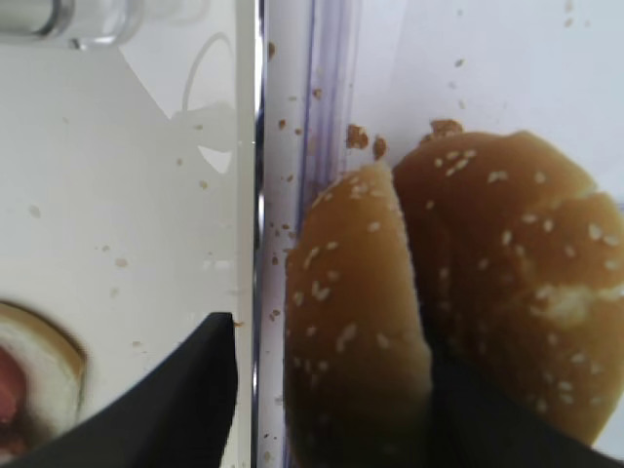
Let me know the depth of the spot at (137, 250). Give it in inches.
7.0 in

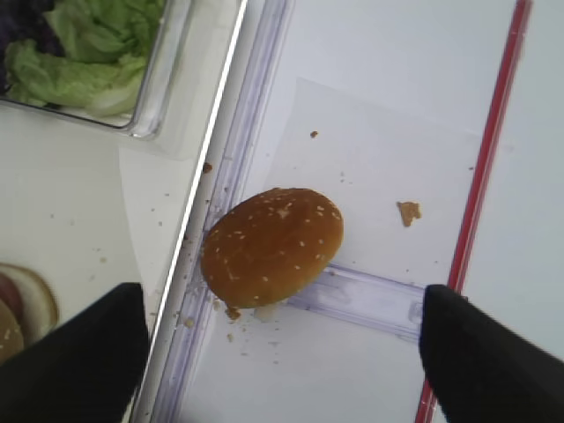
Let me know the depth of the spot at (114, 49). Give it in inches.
11.2 in

